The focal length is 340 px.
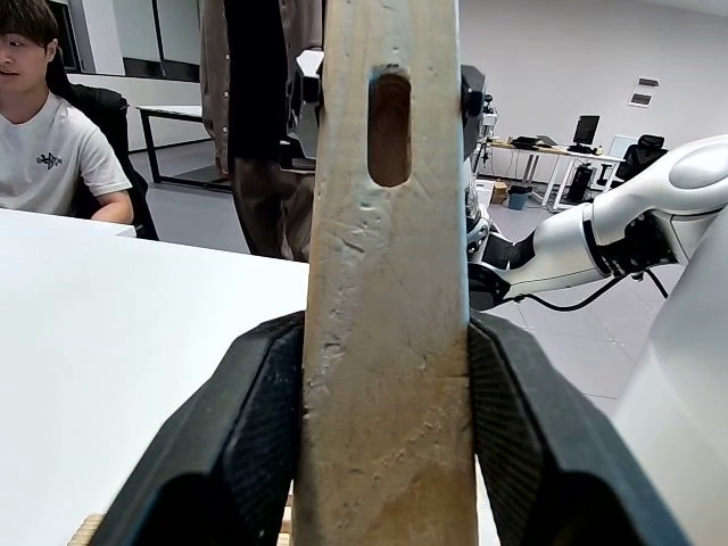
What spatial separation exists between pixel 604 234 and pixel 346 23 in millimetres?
331

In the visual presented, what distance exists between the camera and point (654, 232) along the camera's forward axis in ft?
1.022

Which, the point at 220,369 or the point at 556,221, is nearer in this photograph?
the point at 220,369

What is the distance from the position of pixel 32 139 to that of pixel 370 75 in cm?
127.9

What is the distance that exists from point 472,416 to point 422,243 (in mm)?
41

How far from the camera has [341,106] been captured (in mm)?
89

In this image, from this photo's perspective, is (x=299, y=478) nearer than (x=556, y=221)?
Yes

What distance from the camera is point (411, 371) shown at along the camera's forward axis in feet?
0.255

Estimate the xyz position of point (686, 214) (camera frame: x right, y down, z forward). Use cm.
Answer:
(25.4, -6.6, 28.0)

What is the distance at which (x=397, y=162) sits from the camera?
0.325ft

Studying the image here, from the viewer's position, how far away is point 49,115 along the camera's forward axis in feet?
2.993

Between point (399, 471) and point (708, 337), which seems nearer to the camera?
point (399, 471)

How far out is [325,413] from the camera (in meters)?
0.076

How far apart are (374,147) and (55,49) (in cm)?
128.8

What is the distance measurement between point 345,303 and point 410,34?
0.244 ft

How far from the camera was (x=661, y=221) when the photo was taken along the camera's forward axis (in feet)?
0.983

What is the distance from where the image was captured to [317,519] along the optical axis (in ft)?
0.237

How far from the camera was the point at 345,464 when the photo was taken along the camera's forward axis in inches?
2.91

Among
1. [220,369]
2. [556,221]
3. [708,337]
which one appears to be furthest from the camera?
[556,221]

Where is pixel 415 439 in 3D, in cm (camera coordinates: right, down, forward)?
(0.9, 3.2, 7.6)

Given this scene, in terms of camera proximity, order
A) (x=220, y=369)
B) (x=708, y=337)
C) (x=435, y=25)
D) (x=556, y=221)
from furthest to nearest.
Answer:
(x=556, y=221), (x=708, y=337), (x=435, y=25), (x=220, y=369)

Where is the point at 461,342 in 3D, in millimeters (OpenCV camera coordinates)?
(20, 11, 79)
